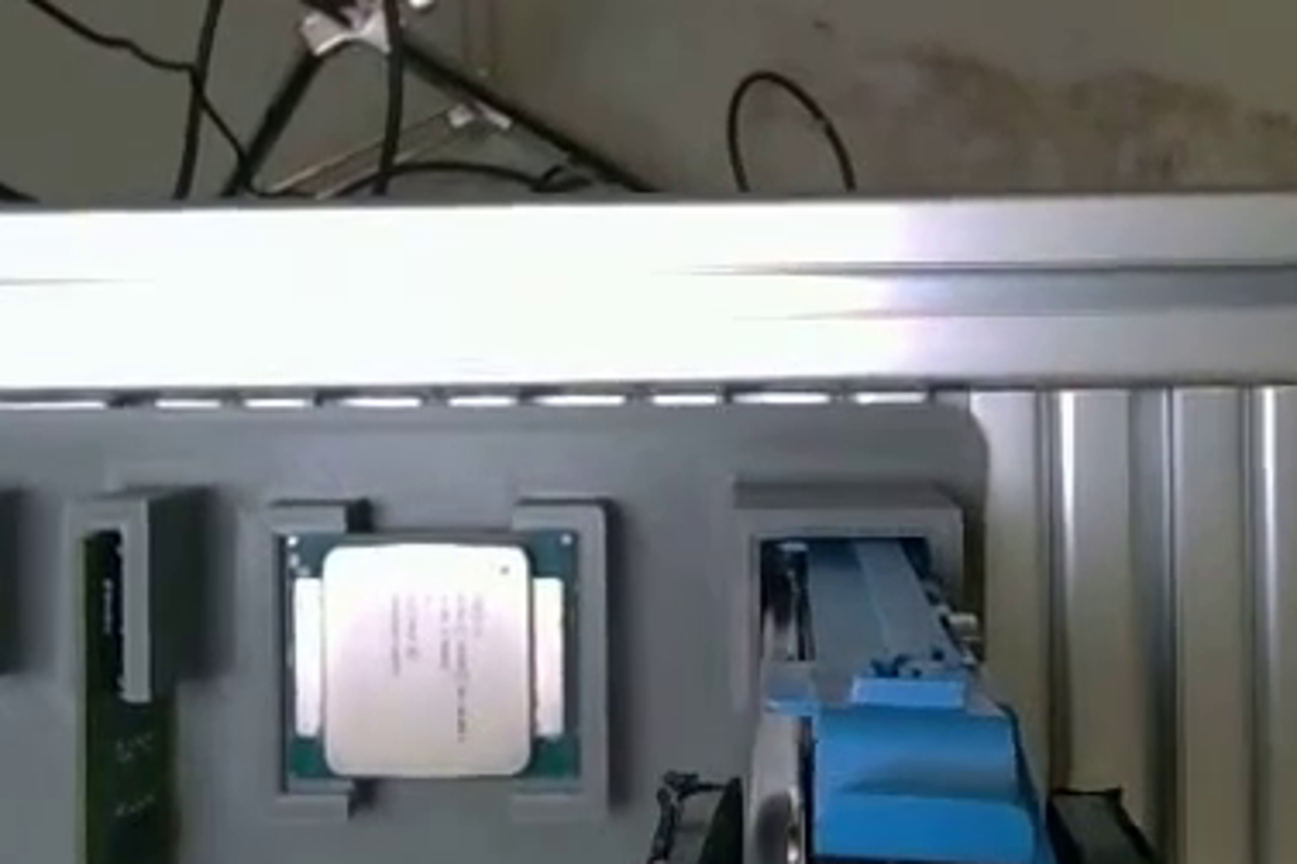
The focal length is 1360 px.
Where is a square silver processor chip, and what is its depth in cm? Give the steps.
Location: (424, 621)
Opposite edges: (433, 545), (433, 776)
Size in the image = 776 − 545 = 231 px
Real size ≈ 4.1 cm
Depth = focal length × real size ÷ size in the image = 1360 × 4.1 ÷ 231 = 24.1 cm
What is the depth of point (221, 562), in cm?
25.4
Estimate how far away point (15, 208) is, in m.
0.265
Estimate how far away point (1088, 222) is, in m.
0.265
